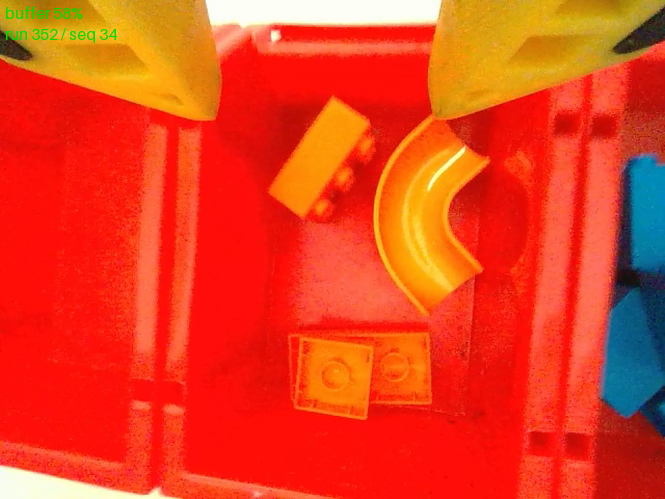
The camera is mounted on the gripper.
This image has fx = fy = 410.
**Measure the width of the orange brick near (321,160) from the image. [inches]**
I'd say 0.8 inches.

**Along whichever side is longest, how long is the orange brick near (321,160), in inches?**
Roughly 1.9 inches at its longest.

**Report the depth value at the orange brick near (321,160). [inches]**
Roughly 6.6 inches from the viewpoint.

